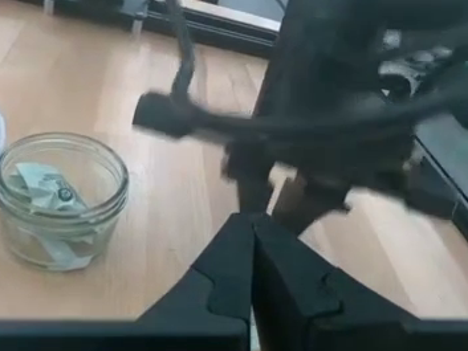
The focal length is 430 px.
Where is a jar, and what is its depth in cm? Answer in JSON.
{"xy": [58, 174], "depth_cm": 24.1}
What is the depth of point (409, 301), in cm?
30.3
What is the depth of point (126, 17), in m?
0.53
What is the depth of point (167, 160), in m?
0.35
